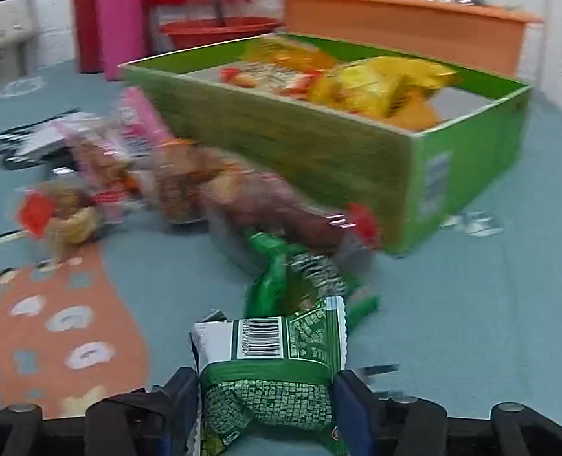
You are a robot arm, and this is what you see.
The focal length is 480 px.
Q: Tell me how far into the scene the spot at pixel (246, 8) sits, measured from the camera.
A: 69.9 centimetres
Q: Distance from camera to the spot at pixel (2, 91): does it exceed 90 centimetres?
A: nope
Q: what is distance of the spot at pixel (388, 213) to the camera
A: 23.9 centimetres
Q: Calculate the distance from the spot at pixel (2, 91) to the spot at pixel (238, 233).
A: 64.4 centimetres
